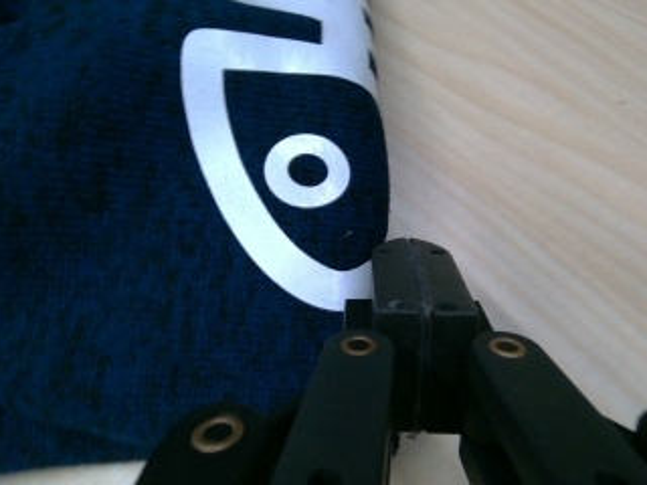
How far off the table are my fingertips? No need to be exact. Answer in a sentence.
The tool tip's height over the table is 2 cm.
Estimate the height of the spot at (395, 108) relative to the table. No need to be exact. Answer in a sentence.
Relative to the table, the height of the spot at (395, 108) is 0 cm.
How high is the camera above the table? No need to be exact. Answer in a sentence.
The lens's height over the table is 12 cm.
